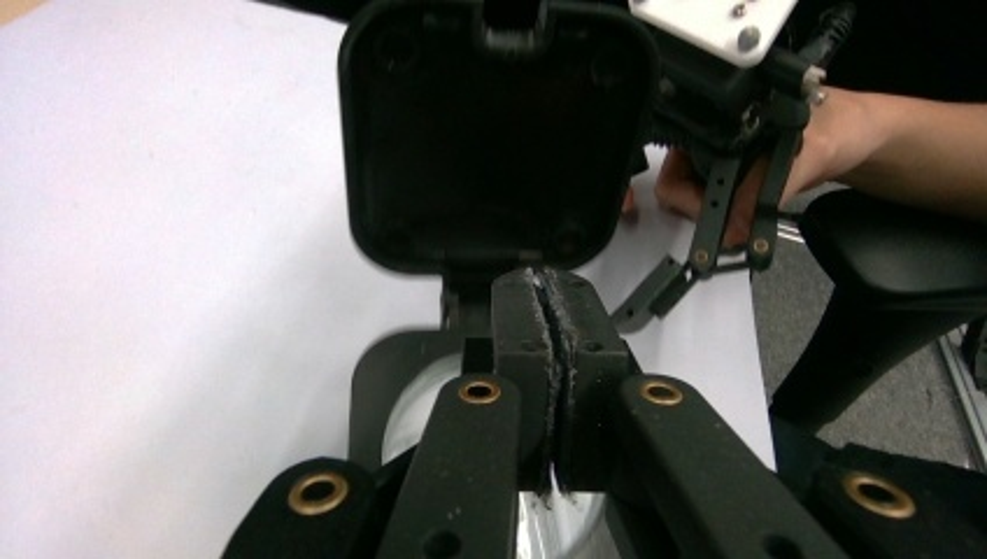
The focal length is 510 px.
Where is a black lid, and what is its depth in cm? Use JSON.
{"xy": [492, 133], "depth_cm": 12.3}
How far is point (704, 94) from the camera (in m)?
0.188
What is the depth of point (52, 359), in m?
0.210
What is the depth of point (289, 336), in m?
0.230
